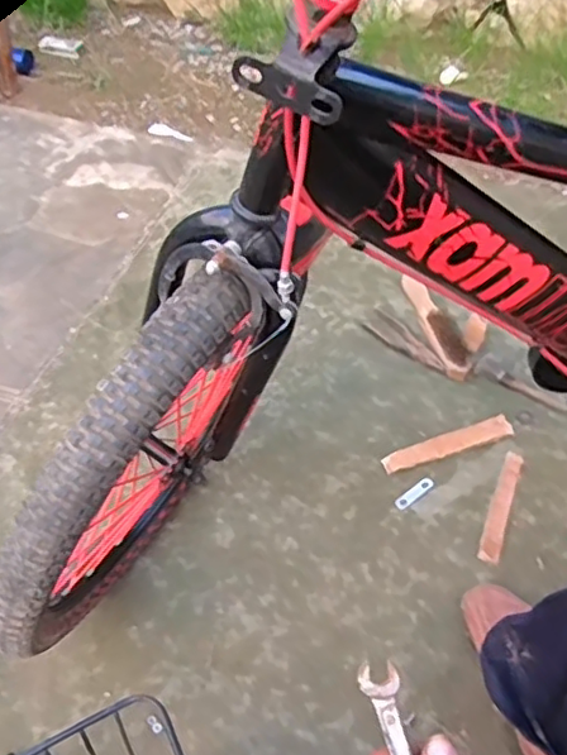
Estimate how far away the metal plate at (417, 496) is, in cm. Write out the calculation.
Edges: (396, 508), (432, 480)
Actual size ≈ 6.4 cm
Size in the image = √((432 - 396)² + (508 - 480)²) = 46 px
Focal length ≈ 710 px
Distance = focal length · actual size / size in the image = 710 · 6.4 / 46 = 98.8 cm
